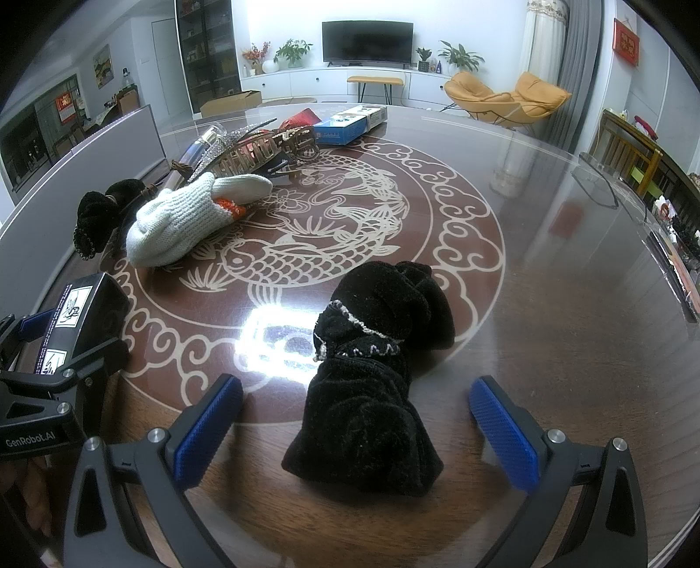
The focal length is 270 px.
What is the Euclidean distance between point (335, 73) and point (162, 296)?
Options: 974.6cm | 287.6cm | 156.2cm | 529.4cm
287.6cm

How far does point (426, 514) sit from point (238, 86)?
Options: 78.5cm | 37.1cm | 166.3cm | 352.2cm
352.2cm

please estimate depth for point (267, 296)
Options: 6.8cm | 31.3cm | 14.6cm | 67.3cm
14.6cm

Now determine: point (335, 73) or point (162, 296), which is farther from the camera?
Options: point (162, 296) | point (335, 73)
point (335, 73)

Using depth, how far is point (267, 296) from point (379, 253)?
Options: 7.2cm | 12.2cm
7.2cm

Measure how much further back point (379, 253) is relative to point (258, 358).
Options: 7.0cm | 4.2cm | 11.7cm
4.2cm

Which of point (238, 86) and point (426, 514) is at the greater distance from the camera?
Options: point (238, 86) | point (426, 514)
point (238, 86)

